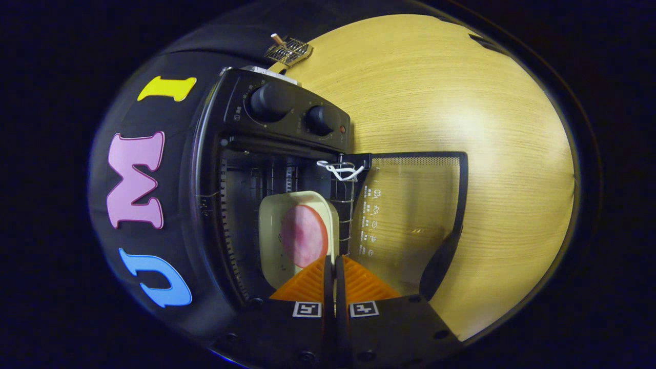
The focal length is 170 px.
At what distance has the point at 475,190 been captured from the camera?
0.470ft

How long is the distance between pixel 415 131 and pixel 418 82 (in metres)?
0.09

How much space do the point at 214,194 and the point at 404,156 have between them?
20.5cm

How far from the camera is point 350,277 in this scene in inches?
4.24

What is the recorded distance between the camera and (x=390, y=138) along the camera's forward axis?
0.675ft

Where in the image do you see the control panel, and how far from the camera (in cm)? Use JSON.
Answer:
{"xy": [291, 116], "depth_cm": 13.7}

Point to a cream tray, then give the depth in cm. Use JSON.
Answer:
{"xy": [271, 230], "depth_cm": 21.6}

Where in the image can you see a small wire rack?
(288, 50)

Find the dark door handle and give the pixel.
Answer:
(441,261)

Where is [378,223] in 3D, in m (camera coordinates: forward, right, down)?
(0.218, 0.063, 0.051)

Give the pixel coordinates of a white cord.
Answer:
(340, 171)

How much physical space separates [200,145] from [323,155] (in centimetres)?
13.0

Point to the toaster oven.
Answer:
(256, 169)

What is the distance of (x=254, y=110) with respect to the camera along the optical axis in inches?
4.15

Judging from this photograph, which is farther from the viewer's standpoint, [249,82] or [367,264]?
[367,264]

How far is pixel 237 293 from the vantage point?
0.11 m

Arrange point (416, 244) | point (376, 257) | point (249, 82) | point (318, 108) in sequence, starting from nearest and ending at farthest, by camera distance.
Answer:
point (249, 82) → point (318, 108) → point (416, 244) → point (376, 257)

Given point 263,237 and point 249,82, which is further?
point 263,237

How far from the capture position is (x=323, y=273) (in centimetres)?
11.5

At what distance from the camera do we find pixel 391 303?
0.06 m

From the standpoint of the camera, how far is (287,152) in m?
0.15

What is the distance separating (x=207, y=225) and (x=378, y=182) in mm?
200

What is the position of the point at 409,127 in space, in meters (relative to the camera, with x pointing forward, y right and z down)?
(0.187, 0.100, -0.094)
